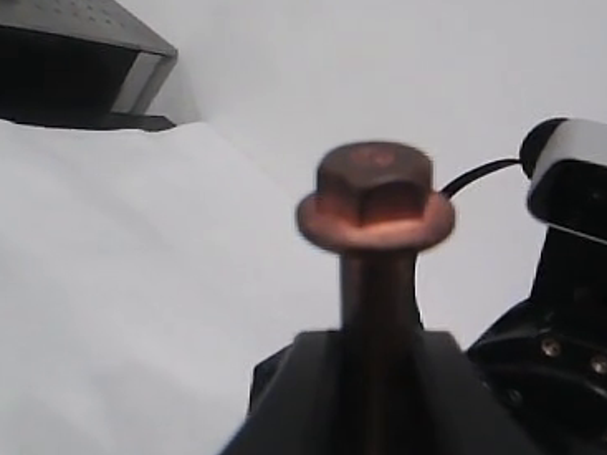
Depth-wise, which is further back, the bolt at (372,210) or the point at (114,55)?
the point at (114,55)
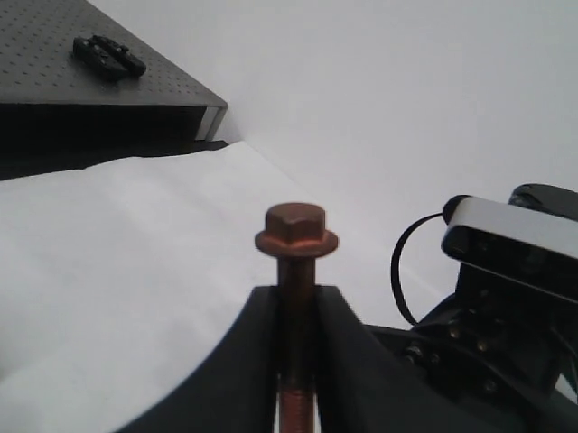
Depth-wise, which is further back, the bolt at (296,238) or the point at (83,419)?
the point at (83,419)
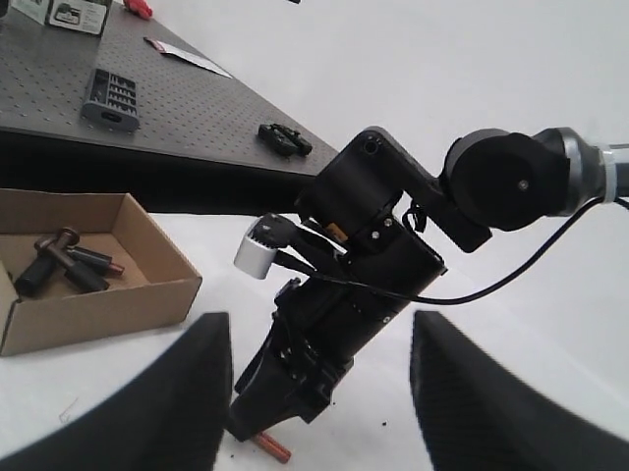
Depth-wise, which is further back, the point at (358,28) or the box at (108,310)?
the point at (358,28)
